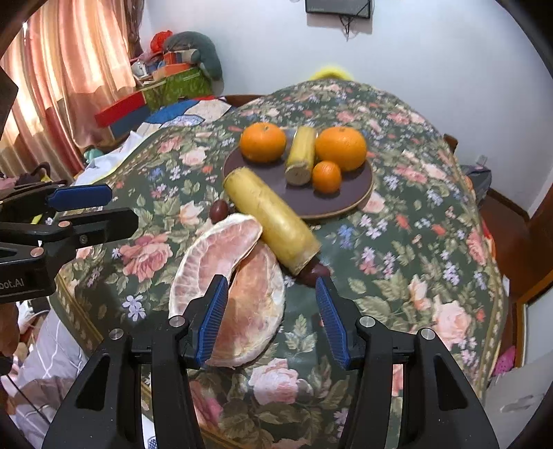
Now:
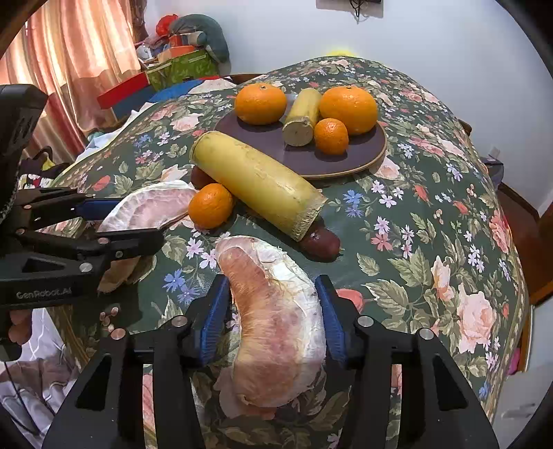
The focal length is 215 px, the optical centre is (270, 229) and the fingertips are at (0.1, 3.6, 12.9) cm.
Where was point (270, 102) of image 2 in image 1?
[272, 143]
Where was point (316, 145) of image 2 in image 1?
[313, 185]
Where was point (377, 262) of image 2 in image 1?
[364, 283]
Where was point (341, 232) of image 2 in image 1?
[335, 262]
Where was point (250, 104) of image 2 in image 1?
[254, 145]
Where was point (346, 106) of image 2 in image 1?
[340, 149]
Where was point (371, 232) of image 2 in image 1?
[359, 260]
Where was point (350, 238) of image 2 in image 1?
[342, 266]
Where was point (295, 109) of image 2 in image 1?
[294, 150]
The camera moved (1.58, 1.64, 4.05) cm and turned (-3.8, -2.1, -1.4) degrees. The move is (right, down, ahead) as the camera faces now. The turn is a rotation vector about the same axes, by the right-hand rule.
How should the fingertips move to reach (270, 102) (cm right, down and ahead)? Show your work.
Same point in image 1: (272, 143)
Lens distortion: too large to triangulate
Depth by eye ≈ 21.3 cm
Right of the camera ≈ 0.1 cm
Down from the camera ≈ -14.4 cm
From the fingertips = (right, down, depth) - fingertips = (0.1, -14.4, 21.3) - (0.1, 3.6, 12.9) = (0.0, -18.0, 8.4) cm
Is that point where the fingertips would close? no
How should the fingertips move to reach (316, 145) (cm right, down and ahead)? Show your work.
Same point in image 1: (313, 185)
Lens distortion: too large to triangulate
Depth by eye ≈ 19.2 cm
Right of the camera ≈ 4.4 cm
Down from the camera ≈ -8.0 cm
From the fingertips = (right, down, depth) - fingertips = (4.4, -8.0, 19.2) - (0.1, 3.6, 12.9) = (4.3, -11.6, 6.3) cm
Is that point where the fingertips would close? no
